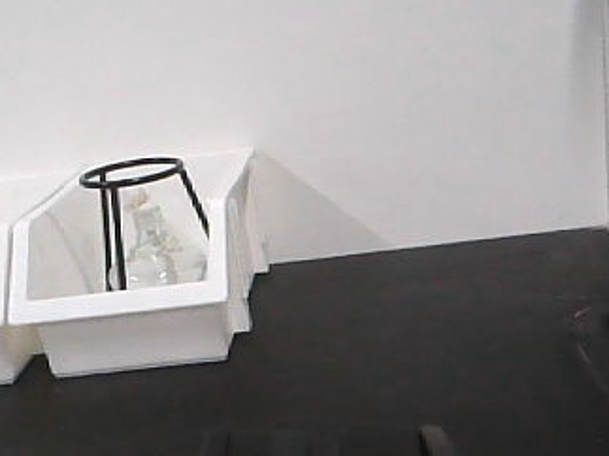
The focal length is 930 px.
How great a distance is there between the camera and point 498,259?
31.30 inches

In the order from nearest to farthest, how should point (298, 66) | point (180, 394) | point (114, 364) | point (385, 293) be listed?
point (180, 394) → point (114, 364) → point (385, 293) → point (298, 66)

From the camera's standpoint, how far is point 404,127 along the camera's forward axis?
833 mm

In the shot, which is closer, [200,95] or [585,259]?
[585,259]

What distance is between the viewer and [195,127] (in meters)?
0.843

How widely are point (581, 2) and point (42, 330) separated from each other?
0.513 metres

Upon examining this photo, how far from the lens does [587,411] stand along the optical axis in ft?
1.729

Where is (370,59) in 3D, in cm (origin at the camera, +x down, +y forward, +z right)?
(-14.7, 81.7, 5.8)

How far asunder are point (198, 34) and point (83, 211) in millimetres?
184

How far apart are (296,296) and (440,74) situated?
0.233 meters

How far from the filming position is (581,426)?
20.16 inches

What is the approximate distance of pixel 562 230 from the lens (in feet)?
2.780

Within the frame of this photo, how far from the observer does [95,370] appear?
2.225 ft

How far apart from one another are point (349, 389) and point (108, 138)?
1.230ft

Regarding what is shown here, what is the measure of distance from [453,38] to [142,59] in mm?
272

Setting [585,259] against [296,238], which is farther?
[296,238]

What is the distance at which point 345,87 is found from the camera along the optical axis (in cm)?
82.5

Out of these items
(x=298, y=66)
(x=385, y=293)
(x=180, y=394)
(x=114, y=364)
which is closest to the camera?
(x=180, y=394)

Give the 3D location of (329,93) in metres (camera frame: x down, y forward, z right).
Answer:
(-0.119, 0.827, 0.022)

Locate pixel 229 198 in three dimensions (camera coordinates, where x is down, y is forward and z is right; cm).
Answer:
(-2.1, 67.9, -5.4)

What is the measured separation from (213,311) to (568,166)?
36.9cm

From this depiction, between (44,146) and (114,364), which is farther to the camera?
(44,146)

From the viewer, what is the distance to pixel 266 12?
81.0 cm
